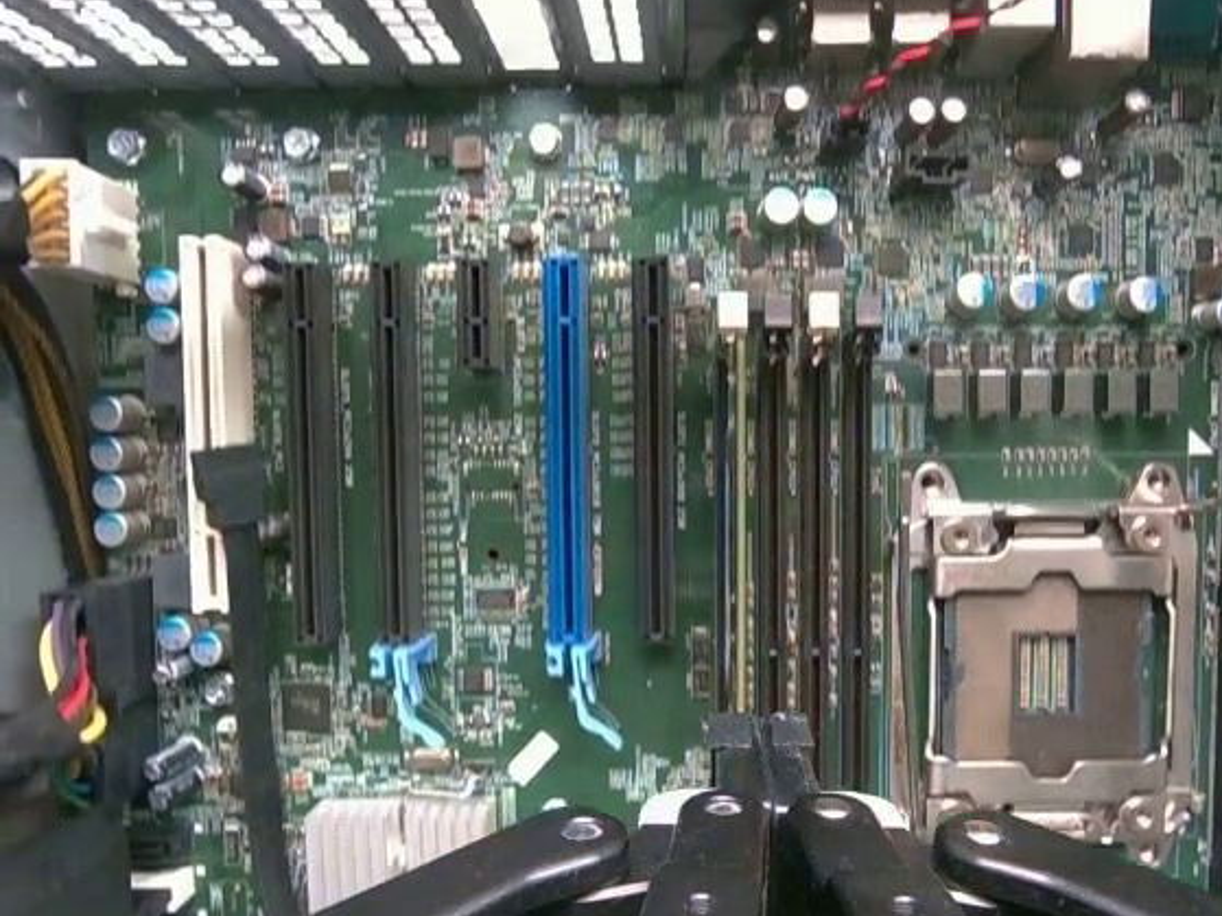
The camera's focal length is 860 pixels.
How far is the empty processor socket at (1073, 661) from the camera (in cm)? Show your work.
Physical size ≈ 6.5 cm
Edge pixels: (935, 664), (1193, 659)
Size in pixels = √((1193 − 935)² + (664 − 659)²) = 258 px
Distance from the camera = focal length × physical size / size in pixels = 860 × 6.5 / 258 = 21.7 cm
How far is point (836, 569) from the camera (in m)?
0.210
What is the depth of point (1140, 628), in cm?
21.1
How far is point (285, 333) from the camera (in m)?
0.201
